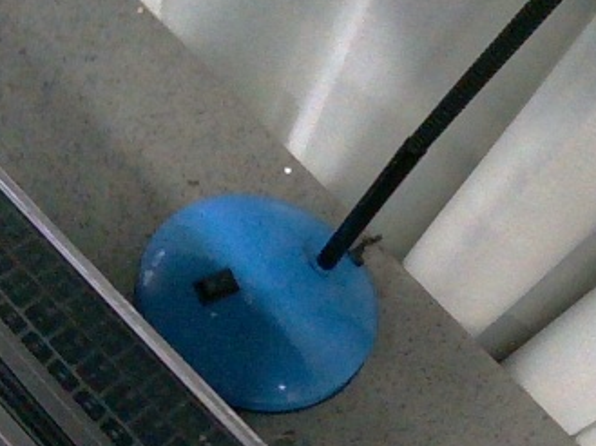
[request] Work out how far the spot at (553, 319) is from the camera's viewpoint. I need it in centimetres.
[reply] about 44.7 cm
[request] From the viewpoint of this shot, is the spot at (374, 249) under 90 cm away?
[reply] yes
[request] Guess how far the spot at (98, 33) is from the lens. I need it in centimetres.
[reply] about 51.5 cm
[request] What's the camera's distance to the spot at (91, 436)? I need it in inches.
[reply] about 13.5 in
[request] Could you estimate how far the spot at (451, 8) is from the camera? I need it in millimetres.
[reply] about 384 mm
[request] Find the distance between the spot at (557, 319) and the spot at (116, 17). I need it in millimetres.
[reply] about 361 mm
